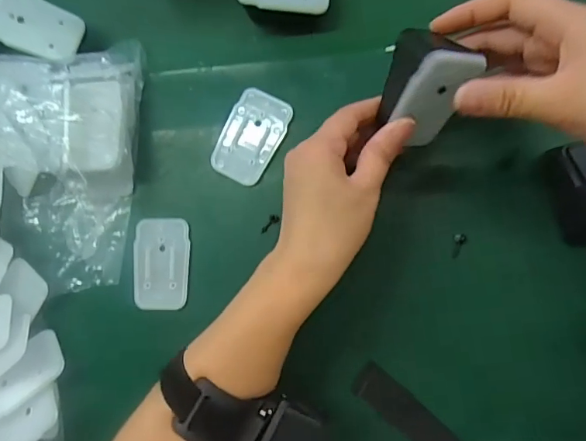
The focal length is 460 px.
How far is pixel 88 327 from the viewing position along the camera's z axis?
0.36m

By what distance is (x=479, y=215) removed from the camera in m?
0.34

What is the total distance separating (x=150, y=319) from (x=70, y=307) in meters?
0.06

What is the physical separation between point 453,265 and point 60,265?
1.018ft

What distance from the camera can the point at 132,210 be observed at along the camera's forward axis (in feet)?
1.20

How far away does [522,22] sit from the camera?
0.818ft

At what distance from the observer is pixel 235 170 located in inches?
13.88

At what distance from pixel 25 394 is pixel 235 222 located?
20.2cm

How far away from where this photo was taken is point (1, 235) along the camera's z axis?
0.36m

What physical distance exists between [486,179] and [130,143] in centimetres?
27.0

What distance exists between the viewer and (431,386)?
35.3cm

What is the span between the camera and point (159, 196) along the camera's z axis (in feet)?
1.19

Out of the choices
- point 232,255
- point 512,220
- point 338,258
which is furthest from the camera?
point 232,255

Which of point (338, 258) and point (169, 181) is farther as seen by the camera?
point (169, 181)

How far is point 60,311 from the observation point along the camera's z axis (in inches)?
14.15

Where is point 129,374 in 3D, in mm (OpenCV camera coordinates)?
(-129, 122, 363)

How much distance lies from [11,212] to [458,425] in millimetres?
385

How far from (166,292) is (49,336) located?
97 millimetres

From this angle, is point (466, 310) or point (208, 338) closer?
point (208, 338)

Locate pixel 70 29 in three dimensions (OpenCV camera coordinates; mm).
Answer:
(-178, -153, 367)

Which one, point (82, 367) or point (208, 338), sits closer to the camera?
point (208, 338)

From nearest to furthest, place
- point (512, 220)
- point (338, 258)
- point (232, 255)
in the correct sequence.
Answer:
point (338, 258) < point (512, 220) < point (232, 255)

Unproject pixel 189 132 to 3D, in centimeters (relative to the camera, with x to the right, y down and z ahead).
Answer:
(-8.2, -6.9, 36.2)
